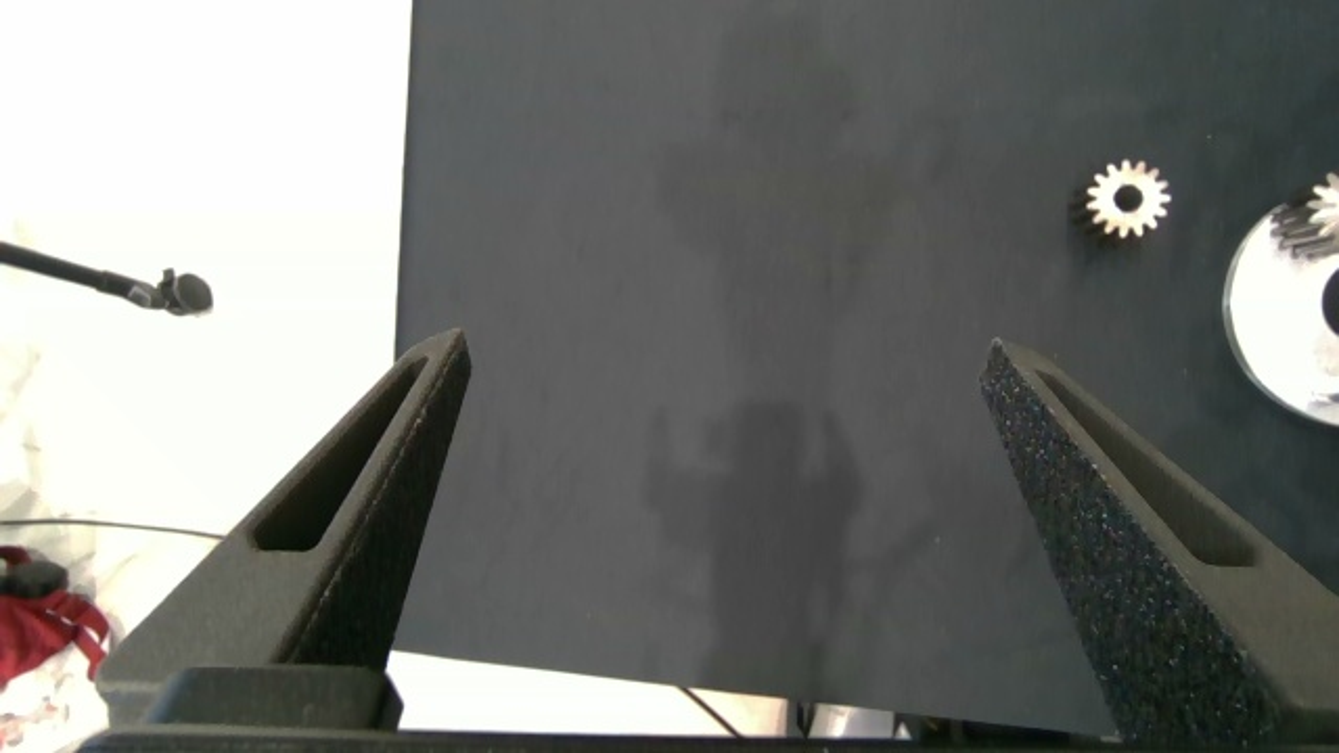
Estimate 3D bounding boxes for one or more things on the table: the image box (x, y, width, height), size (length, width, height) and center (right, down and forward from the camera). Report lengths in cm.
- small metal gear: [1086, 159, 86, 79]; [4.0, 3.9, 2.6]; [25.4, -9.7, 38.2] cm

